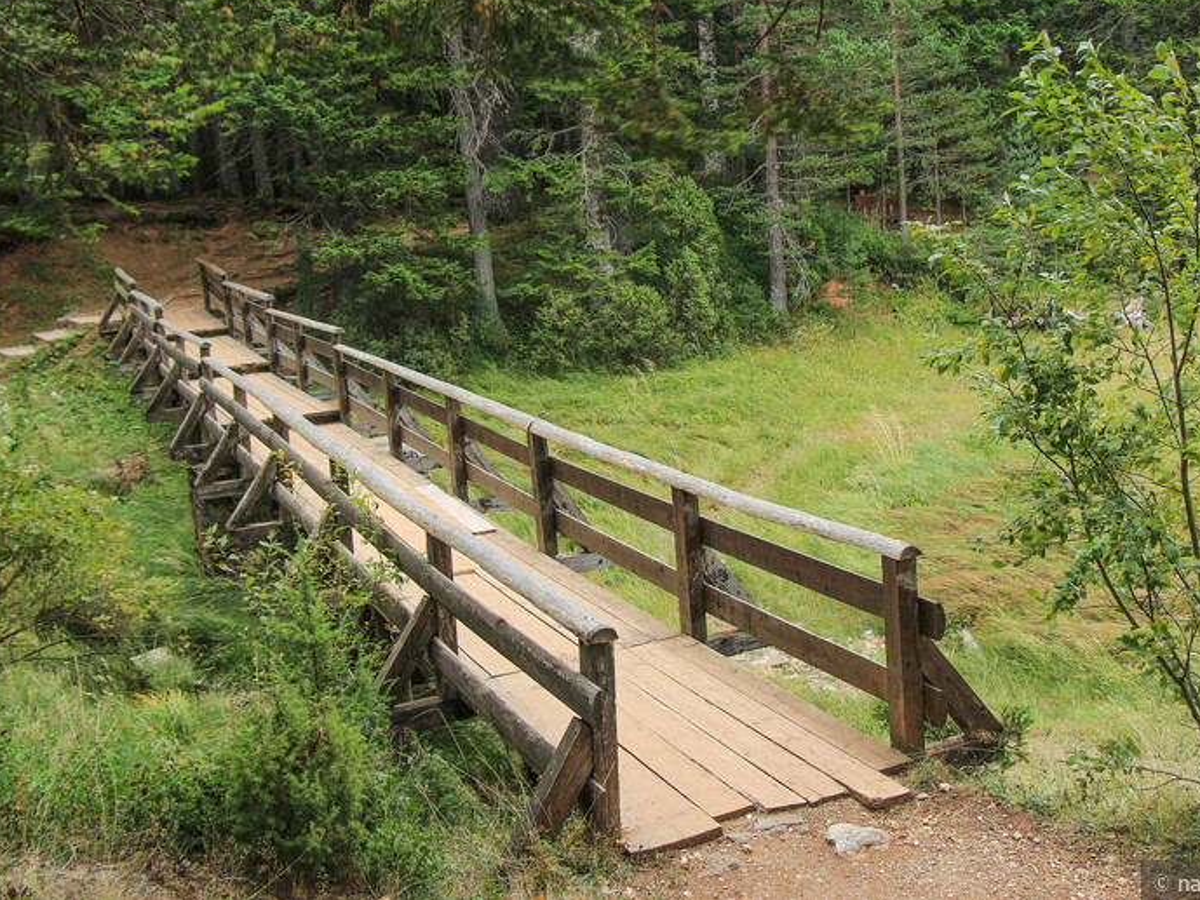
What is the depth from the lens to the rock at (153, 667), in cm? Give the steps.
Edge pixels: (139, 676), (179, 656)
Physical size parallel to the image plane ~ 31.8 cm
Apparent size = sqrt((179 - 139)**2 + (676 - 656)**2) = 45 px
Focal length ~ 980 px
Depth = focal length * physical size / apparent size = 980 * 31.8 / 45 = 692.5 cm
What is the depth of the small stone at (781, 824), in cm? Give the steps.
Edge pixels: (753, 826), (808, 824)
Physical size parallel to the image plane ~ 22.3 cm
Apparent size = sqrt((808 - 753)**2 + (826 - 824)**2) = 55 px
Depth = focal length * physical size / apparent size = 980 * 22.3 / 55 = 397.3 cm
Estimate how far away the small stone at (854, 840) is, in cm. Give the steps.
Edge pixels: (825, 838), (891, 838)
Physical size parallel to the image plane ~ 25.7 cm
Apparent size = 891 - 825 = 66 px
Depth = focal length * physical size / apparent size = 980 * 25.7 / 66 = 381.6 cm
